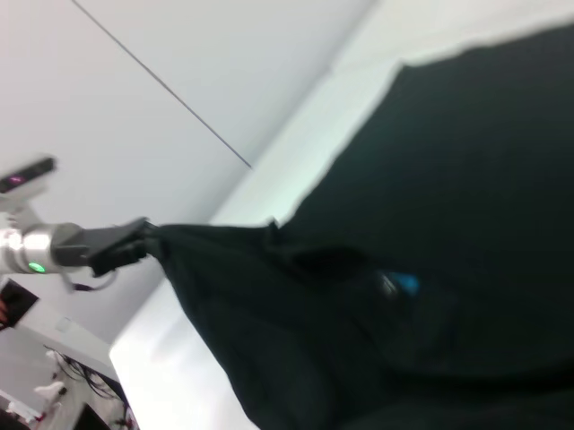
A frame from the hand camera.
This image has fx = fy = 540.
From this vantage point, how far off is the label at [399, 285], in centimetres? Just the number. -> 43.1
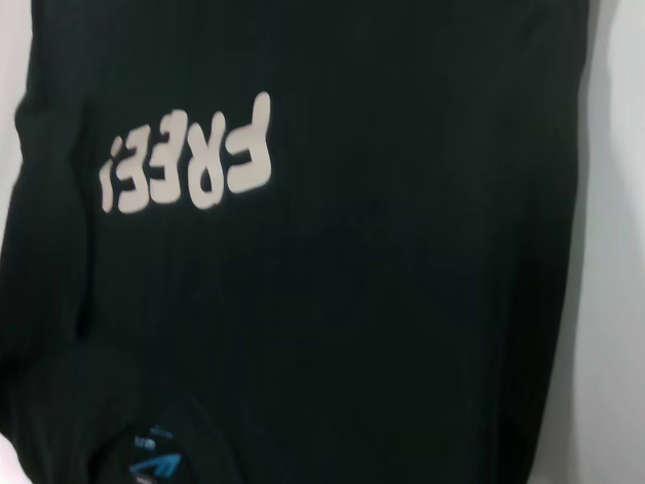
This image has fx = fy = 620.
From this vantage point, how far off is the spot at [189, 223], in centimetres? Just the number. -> 34.4
